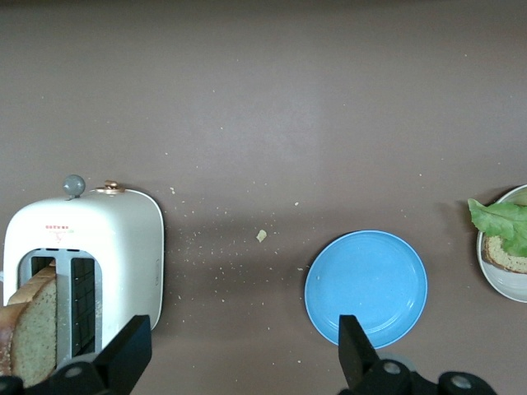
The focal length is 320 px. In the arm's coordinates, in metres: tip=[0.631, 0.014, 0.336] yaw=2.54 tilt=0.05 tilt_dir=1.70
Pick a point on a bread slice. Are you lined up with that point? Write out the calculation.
Bread slice: pixel (28, 318)
Spot straight below the gripper: (253, 213)
Gap right in the image ≈ -0.212 m
Gap up in the image ≈ -0.062 m
Image right, in the arm's axes = (cos(yaw), sin(yaw)) = (cos(2.54), sin(2.54)) = (-0.824, 0.566)
Image up, in the arm's axes = (-sin(yaw), cos(yaw)) = (-0.566, -0.824)
Move = gap right × image right + gap up × image up = -0.212 × (-0.824, 0.566) + (-0.062) × (-0.566, -0.824) = (0.210, -0.069) m
Goal = tip + move = (0.631, 0.014) + (0.210, -0.069) = (0.841, -0.055) m
Length of the move = √(0.210² + (-0.069)²) = 0.221 m
Lined up (within 0.02 m)? 0.221 ≥ 0.02, so no
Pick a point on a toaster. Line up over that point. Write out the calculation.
Toaster: pixel (101, 236)
Spot straight below the gripper: (253, 213)
Gap right in the image ≈ -0.159 m
Gap up in the image ≈ 0.006 m (measured in the arm's xy plane; from this camera angle, the point appears below the landing spot)
Image right, in the arm's axes = (cos(yaw), sin(yaw)) = (cos(2.54), sin(2.54)) = (-0.824, 0.566)
Image up, in the arm's axes = (-sin(yaw), cos(yaw)) = (-0.566, -0.824)
Move = gap right × image right + gap up × image up = -0.159 × (-0.824, 0.566) + 0.006 × (-0.566, -0.824) = (0.128, -0.095) m
Goal = tip + move = (0.631, 0.014) + (0.128, -0.095) = (0.759, -0.081) m
Length of the move = √(0.128² + (-0.095)²) = 0.159 m
Lined up already (within 0.02 m)? 0.159 ≥ 0.02, so no
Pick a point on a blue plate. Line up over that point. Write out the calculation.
Blue plate: pixel (368, 276)
Spot straight below the gripper: (253, 213)
Gap right in the image ≈ 0.186 m
Gap up in the image ≈ -0.106 m
Image right, in the arm's axes = (cos(yaw), sin(yaw)) = (cos(2.54), sin(2.54)) = (-0.824, 0.566)
Image up, in the arm's axes = (-sin(yaw), cos(yaw)) = (-0.566, -0.824)
Move = gap right × image right + gap up × image up = 0.186 × (-0.824, 0.566) + (-0.106) × (-0.566, -0.824) = (-0.093, 0.193) m
Goal = tip + move = (0.631, 0.014) + (-0.093, 0.193) = (0.538, 0.207) m
Length of the move = √((-0.093)² + 0.193²) = 0.214 m
Lined up already (within 0.02 m)? 0.214 ≥ 0.02, so no
